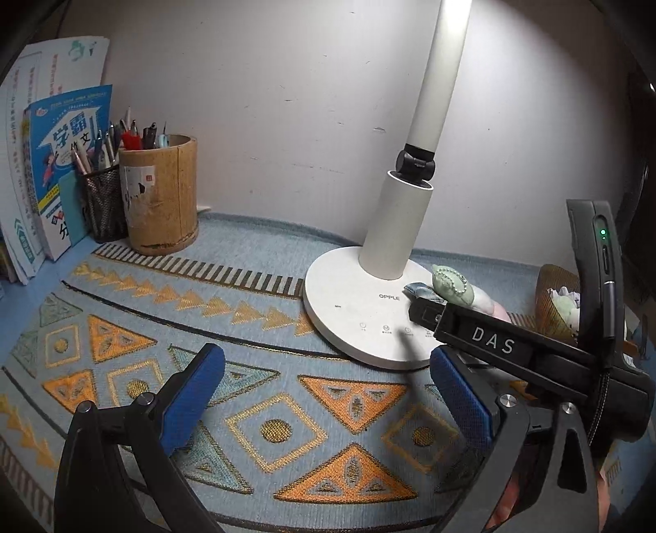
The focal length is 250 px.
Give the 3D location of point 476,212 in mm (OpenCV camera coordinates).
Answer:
(197, -80, 279)

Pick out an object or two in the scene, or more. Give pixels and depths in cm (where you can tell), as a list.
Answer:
- skewer (455, 287): 19.6 cm
- mesh pen cup (103, 201)

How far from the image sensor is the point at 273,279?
243 millimetres

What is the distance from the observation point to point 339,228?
30.8 cm

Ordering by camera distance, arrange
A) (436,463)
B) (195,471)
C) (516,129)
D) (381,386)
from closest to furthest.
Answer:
1. (195,471)
2. (436,463)
3. (381,386)
4. (516,129)

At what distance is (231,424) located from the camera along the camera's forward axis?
127 mm

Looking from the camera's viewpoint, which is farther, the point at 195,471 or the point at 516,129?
the point at 516,129

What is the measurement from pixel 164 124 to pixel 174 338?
10.34 inches

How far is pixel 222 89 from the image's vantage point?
213mm

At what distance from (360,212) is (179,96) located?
27.4 centimetres

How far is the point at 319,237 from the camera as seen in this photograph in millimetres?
311

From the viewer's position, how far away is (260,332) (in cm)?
19.0

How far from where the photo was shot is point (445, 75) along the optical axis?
5.50 inches

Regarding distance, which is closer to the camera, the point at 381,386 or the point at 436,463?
the point at 436,463

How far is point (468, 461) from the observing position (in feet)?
0.395

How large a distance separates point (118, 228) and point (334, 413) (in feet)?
1.064

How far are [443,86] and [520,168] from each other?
0.606 ft

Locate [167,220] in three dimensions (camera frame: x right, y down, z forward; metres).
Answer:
(-0.164, -0.055, 0.221)
